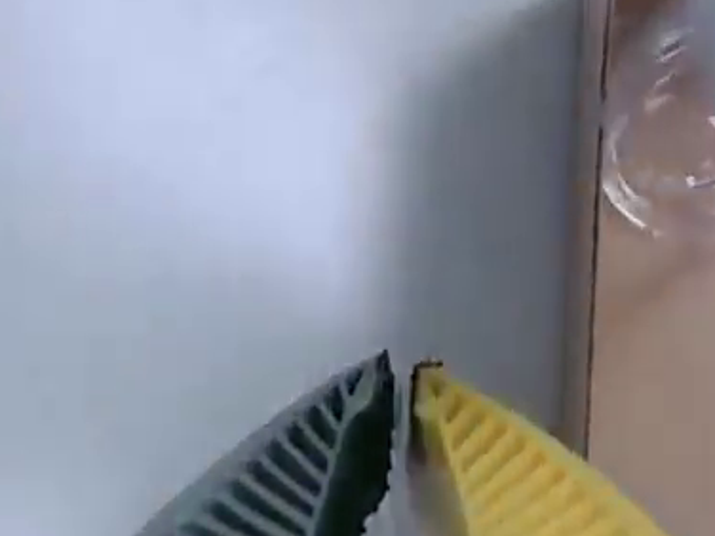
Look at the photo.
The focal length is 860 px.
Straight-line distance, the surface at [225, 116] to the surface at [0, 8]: 0.055 metres.
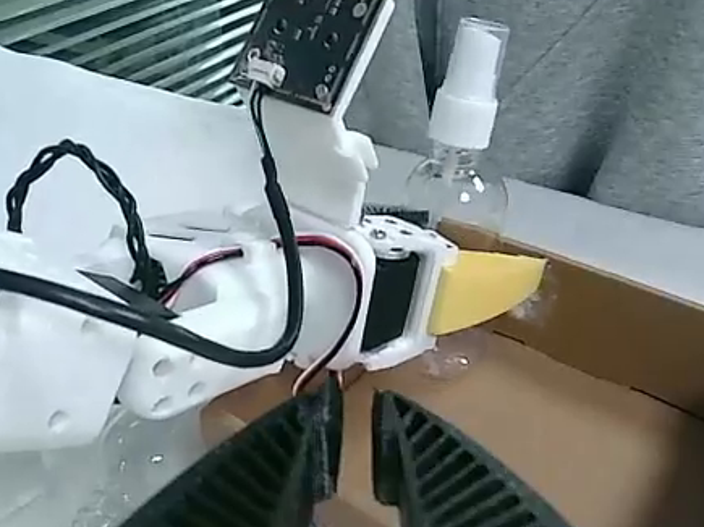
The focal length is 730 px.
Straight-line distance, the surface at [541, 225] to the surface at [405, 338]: 0.256 metres.
